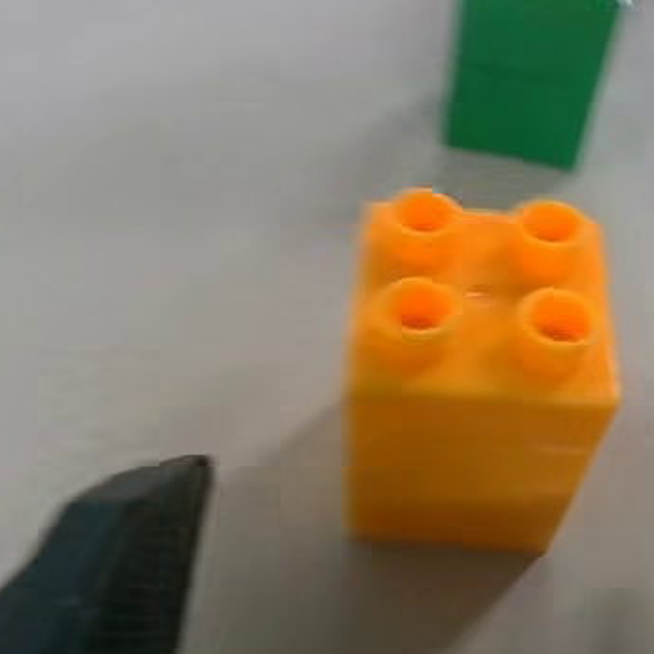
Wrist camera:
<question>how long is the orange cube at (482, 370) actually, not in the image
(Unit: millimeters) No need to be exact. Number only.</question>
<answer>47</answer>
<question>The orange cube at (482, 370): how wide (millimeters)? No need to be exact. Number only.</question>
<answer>31</answer>
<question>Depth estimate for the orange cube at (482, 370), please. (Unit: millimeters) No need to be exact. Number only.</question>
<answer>87</answer>
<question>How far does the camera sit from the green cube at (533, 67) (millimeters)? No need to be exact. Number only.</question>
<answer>151</answer>
